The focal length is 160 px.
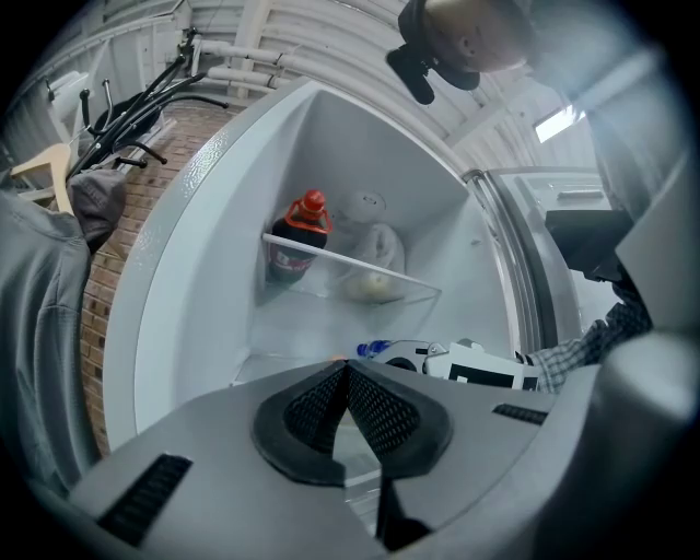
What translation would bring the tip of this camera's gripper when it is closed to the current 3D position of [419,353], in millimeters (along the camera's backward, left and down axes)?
(-53, -71, 27)

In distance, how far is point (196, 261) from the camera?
0.200 feet

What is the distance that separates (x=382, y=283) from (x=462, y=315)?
0.209 meters

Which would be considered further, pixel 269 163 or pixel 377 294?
pixel 377 294

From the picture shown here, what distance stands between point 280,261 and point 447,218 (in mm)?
432

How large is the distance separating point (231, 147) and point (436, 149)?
40.2 centimetres

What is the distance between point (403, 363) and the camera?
0.172 meters

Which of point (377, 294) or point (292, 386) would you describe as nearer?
point (292, 386)

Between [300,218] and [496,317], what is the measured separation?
0.392 metres

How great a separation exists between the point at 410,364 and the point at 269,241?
0.246m

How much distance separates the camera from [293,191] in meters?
0.379

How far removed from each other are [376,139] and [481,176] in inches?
11.47

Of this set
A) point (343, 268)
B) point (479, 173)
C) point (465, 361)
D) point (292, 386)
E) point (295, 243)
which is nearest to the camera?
point (292, 386)

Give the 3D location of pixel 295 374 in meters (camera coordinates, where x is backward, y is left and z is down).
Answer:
(-0.080, 0.027, 0.051)

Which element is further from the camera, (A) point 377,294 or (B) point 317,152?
(A) point 377,294

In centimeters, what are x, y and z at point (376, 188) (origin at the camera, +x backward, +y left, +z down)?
(-36.0, -7.1, -21.8)

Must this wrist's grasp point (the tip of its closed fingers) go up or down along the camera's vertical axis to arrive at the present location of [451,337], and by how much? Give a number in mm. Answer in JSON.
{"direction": "down", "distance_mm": 76}

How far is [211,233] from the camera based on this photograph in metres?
0.069

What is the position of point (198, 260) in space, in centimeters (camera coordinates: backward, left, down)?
(-6.2, 7.0, -0.9)

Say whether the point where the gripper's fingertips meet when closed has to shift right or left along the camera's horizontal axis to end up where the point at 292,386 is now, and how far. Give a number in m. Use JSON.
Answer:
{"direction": "left", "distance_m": 0.033}

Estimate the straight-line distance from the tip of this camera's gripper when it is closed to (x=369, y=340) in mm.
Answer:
472

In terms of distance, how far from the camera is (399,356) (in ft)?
0.590

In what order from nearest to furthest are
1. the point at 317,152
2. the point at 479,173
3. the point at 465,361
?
the point at 465,361
the point at 317,152
the point at 479,173

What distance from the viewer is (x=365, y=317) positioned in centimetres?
57.1

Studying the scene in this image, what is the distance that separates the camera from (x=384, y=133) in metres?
0.243

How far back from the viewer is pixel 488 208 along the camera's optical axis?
0.294 meters

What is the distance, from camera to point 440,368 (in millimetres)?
121
